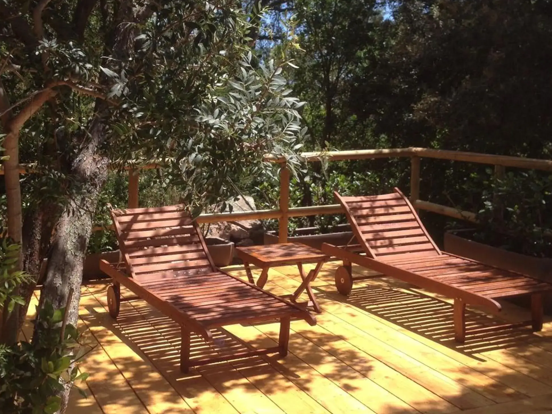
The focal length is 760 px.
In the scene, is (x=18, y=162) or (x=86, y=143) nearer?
(x=18, y=162)

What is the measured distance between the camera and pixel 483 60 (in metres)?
7.93

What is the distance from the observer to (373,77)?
31.5 feet

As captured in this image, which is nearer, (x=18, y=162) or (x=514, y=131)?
(x=18, y=162)

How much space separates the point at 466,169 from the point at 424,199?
0.86m

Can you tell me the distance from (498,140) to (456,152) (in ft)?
3.69

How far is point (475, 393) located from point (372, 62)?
20.6 feet

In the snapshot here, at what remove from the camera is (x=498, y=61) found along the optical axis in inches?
289

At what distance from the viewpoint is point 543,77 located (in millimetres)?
7109

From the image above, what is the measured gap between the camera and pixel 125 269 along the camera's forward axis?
5.22 meters

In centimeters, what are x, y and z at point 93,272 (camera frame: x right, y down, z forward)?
(-153, 55, 631)

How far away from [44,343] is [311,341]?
10.5ft

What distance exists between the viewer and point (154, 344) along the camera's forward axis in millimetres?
4905

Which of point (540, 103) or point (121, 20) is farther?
point (540, 103)

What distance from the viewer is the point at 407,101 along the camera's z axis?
9.30 meters

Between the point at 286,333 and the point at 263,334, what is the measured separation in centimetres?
54

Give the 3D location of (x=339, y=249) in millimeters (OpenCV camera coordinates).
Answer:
(492, 329, 5947)

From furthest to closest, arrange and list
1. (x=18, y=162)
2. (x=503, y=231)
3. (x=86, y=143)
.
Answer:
(x=503, y=231), (x=86, y=143), (x=18, y=162)

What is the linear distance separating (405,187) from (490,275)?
12.7 ft

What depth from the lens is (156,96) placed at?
2.07 m

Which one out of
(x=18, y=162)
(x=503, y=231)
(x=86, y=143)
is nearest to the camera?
(x=18, y=162)

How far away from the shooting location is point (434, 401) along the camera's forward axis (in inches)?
161

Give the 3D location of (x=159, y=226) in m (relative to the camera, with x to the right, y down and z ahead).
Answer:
(-0.85, 0.14, 5.54)
